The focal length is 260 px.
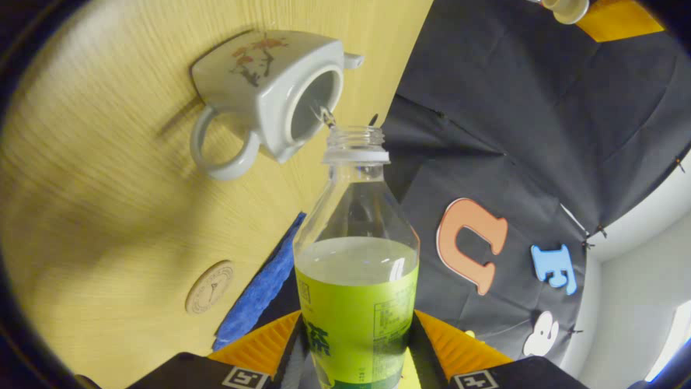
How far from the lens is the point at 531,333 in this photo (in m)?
0.631

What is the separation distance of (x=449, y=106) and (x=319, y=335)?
1.058 m

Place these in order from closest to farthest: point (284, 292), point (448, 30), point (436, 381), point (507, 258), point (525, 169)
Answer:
point (436, 381) → point (284, 292) → point (448, 30) → point (507, 258) → point (525, 169)

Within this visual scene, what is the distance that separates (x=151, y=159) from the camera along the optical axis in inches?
4.77

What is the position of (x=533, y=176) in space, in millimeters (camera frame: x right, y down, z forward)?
(904, -114, 951)

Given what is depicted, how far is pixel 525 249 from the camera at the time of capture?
81.0cm

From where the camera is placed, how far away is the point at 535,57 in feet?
2.034

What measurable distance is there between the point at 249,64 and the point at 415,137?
918 mm

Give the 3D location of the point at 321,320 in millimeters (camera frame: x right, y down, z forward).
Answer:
(-12, 65, 99)

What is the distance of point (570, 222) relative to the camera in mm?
966

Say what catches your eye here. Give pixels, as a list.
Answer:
- lidless teapot (267, 102)
- tipped water bottle (356, 285)

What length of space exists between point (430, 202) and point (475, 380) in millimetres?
769

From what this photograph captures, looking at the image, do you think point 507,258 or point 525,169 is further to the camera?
point 525,169

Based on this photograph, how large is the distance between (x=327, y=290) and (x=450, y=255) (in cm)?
72.7

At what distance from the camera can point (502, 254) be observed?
771 millimetres

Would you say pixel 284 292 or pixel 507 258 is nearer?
pixel 284 292

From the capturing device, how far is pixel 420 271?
668 millimetres

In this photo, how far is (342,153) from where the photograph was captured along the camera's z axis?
0.112 m
